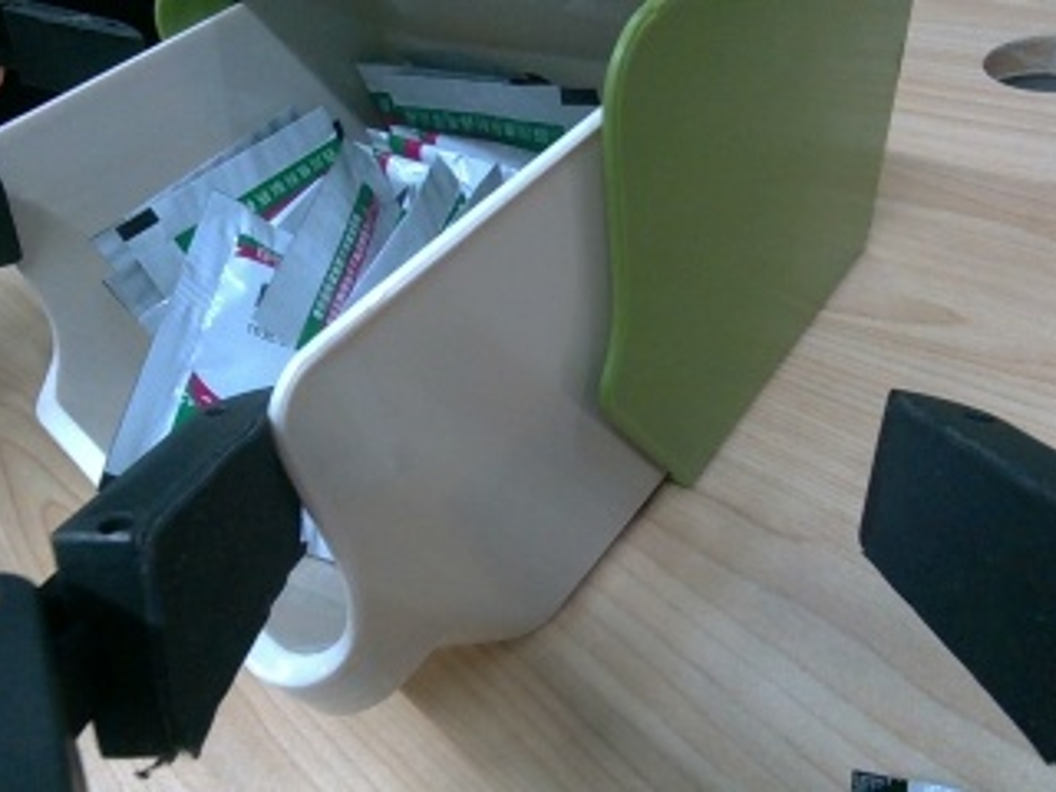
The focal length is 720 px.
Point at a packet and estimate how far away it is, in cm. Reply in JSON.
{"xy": [519, 113], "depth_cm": 19.2}
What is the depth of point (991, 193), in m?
0.253
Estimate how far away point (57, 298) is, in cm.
18.0
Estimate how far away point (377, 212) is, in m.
0.188
